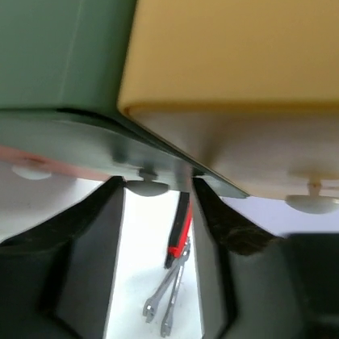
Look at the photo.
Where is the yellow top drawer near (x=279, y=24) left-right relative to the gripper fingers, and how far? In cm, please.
2.4 cm right
